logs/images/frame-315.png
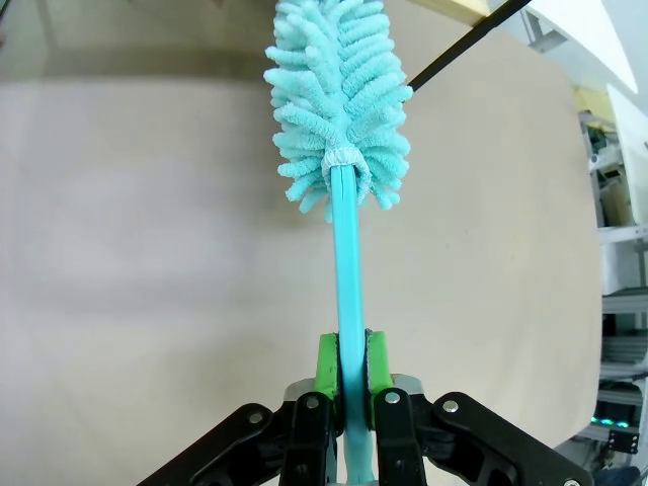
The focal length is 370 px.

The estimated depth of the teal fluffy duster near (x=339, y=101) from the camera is 14 cm.
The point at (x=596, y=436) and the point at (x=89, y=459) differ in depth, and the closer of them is the point at (x=89, y=459).
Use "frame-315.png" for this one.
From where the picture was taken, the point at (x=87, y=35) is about 23 cm away.
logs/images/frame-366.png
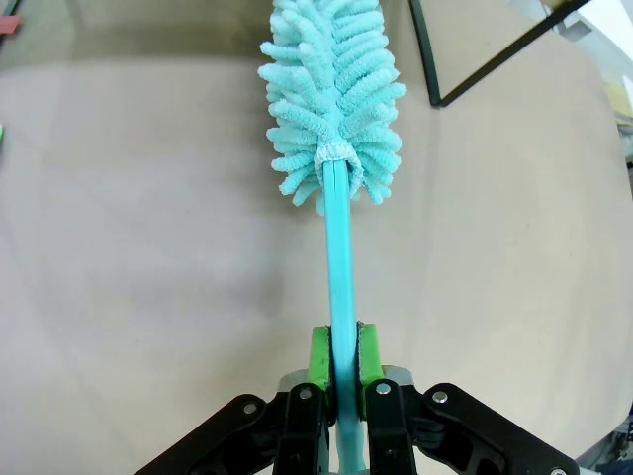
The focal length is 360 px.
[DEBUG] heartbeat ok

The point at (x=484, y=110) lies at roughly 31 cm from the camera.
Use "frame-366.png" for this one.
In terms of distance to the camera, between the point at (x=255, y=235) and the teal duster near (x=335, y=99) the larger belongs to the point at (x=255, y=235).
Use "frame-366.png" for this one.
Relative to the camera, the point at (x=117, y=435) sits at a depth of 18 cm.
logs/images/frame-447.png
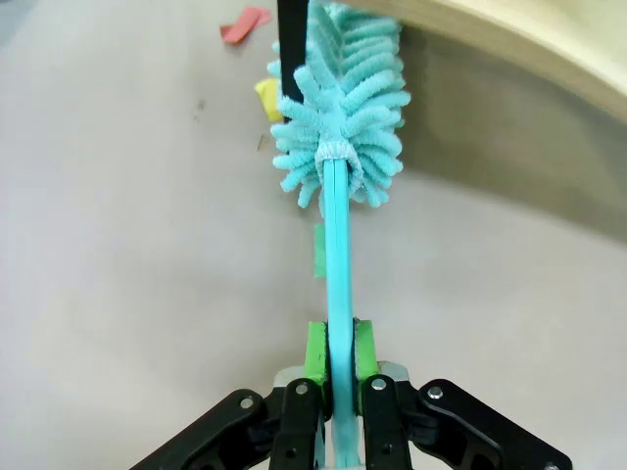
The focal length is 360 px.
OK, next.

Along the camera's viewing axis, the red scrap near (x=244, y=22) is 27 cm out.
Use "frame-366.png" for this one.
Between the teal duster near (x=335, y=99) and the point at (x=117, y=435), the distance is 24 cm.
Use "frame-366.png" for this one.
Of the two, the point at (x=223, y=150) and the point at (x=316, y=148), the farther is the point at (x=223, y=150).
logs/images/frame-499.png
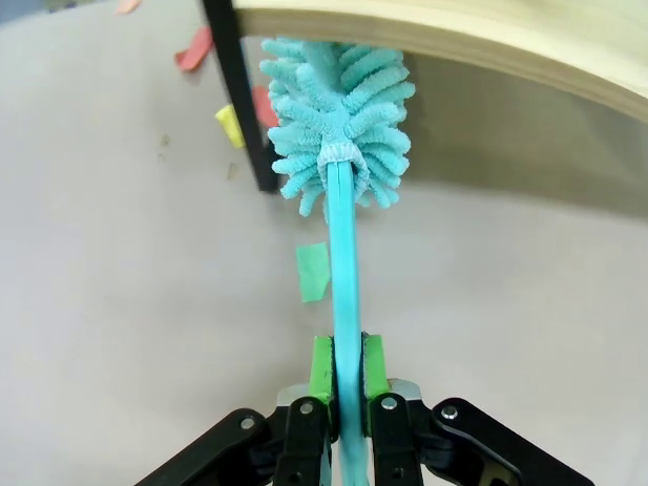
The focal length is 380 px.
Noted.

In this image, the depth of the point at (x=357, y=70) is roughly 14 cm.
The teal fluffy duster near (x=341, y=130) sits 14 cm from the camera.
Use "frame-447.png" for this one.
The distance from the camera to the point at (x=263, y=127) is 25 cm.
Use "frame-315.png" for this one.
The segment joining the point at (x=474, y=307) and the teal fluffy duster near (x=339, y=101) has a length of 28 cm.
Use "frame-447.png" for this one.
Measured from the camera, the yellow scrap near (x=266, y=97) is 25 cm away.
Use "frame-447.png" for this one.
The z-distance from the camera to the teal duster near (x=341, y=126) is 14 cm.
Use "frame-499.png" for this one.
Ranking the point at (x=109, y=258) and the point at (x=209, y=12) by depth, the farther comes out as the point at (x=109, y=258).
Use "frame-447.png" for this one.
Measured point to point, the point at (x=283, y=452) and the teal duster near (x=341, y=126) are 12 cm apart.
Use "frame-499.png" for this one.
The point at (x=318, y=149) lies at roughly 15 cm from the camera.
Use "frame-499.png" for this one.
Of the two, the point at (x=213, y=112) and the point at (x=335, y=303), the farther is the point at (x=213, y=112).
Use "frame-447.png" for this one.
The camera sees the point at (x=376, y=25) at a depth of 15 cm.
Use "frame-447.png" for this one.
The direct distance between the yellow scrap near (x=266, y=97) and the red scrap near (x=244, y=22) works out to 9 cm.
